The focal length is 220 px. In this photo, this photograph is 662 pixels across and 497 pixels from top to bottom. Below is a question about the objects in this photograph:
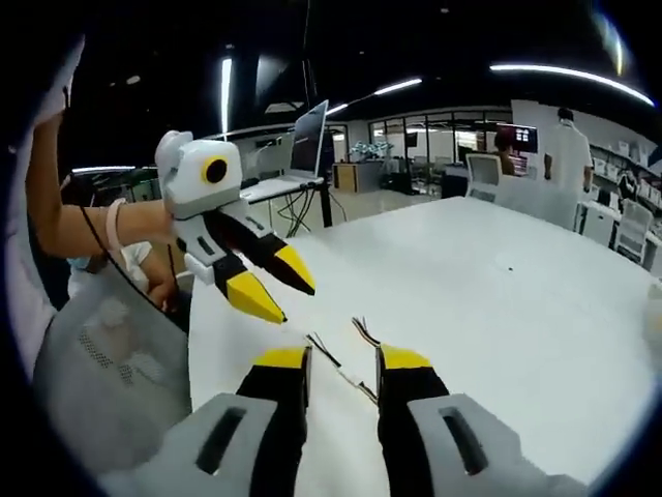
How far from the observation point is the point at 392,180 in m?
4.851

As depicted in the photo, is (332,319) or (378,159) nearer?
(332,319)

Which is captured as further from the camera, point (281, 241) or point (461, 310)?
point (461, 310)

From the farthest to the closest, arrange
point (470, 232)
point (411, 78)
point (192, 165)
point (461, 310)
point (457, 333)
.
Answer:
point (411, 78) > point (470, 232) > point (461, 310) > point (457, 333) > point (192, 165)

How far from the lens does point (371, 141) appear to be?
5.523 m

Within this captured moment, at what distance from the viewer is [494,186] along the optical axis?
1645mm

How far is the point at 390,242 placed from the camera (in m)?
0.545

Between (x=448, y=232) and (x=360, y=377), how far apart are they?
50.7 cm

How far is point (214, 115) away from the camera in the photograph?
12.103 ft

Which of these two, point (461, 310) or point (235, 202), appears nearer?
point (235, 202)

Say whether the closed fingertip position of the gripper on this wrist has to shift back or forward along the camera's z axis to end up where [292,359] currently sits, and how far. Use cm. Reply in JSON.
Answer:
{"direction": "back", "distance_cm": 3.4}

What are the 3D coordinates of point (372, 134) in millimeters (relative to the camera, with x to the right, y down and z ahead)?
(974, -3256, 5421)

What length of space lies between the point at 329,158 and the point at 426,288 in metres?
5.547

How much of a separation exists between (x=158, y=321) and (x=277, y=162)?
17.939 feet

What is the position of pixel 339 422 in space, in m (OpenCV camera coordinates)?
(0.002, 0.169, 0.163)

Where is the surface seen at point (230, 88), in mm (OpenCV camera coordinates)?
(-1997, -2991, 2810)

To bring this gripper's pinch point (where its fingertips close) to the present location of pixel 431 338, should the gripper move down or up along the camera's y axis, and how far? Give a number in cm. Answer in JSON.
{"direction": "down", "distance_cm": 6.1}

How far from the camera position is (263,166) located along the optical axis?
4.930 m

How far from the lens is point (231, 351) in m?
0.254

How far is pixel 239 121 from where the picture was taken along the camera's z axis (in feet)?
14.333

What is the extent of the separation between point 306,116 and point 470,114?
5.234 metres

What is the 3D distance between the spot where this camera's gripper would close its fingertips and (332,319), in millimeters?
190

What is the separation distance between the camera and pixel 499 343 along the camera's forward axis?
213 millimetres

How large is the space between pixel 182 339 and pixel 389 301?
34.3 centimetres

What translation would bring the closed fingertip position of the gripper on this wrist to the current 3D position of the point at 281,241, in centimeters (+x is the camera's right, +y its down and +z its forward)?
(-6.3, -6.3, 6.7)

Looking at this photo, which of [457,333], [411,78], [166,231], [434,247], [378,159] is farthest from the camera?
[378,159]

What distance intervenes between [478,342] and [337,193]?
4.979m
